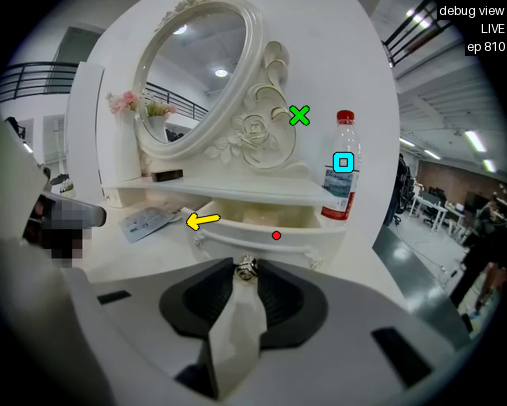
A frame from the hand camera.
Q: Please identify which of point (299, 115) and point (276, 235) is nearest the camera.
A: point (276, 235)
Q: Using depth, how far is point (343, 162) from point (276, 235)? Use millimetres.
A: 174mm
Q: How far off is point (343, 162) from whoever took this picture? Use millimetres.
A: 163mm
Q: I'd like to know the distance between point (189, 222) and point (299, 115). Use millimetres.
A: 283mm
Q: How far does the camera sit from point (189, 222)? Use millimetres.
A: 129mm
